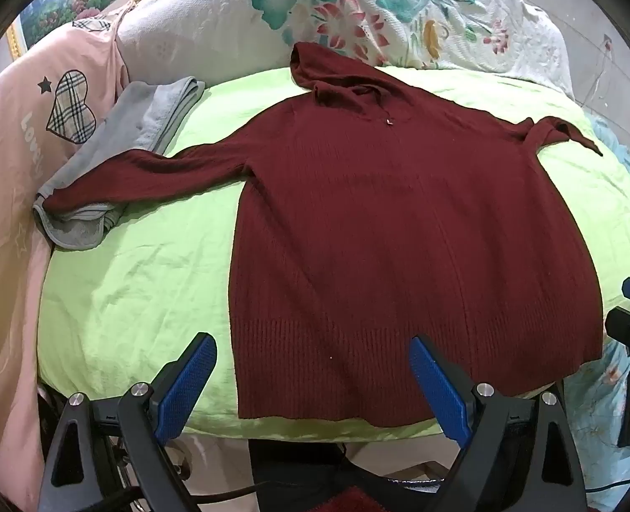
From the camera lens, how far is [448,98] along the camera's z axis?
0.426 meters

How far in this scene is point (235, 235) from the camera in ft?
0.881

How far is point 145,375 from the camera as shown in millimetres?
200

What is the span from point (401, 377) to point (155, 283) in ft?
0.905

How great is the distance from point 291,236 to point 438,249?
5.92 inches

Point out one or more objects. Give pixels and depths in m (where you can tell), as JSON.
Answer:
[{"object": "floral white cover", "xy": [400, 21]}, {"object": "lime-green sheet", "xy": [149, 284], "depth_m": 0.259}, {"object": "grey folded towel", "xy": [117, 132], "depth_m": 0.436}]

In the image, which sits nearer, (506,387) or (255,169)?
(506,387)

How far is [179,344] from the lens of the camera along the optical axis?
21.7cm

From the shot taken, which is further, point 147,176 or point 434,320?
point 147,176

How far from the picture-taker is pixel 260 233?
258 millimetres

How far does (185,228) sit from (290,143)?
0.201 meters

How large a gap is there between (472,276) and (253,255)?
8.63 inches

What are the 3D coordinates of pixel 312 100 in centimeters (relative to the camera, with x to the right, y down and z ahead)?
(-0.3, -30.3, 43.7)

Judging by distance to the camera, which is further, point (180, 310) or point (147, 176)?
point (147, 176)

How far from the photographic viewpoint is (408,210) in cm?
27.2

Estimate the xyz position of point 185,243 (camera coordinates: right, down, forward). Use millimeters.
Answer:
(-158, -17, 288)

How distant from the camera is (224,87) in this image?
0.525 metres

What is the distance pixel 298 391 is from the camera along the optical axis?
184 mm
